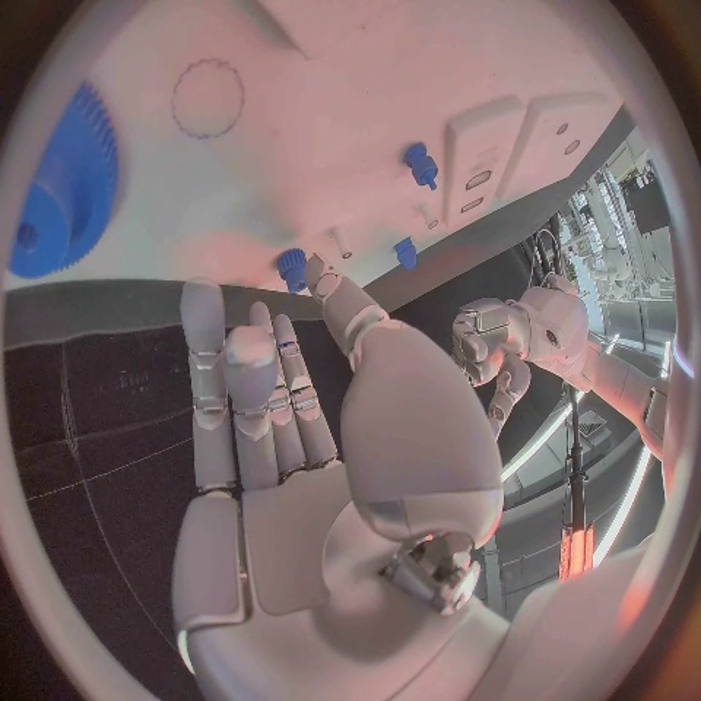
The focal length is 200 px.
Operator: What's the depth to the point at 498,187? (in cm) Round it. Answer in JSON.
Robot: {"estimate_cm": 13}
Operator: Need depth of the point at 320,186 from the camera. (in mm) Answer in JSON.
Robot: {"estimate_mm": 93}
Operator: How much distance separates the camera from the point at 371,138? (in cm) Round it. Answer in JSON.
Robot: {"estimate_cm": 7}
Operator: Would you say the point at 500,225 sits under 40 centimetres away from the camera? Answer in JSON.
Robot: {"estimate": true}
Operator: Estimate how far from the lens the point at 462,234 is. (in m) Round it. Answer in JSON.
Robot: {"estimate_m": 0.24}
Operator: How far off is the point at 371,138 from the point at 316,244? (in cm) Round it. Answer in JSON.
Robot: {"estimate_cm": 8}
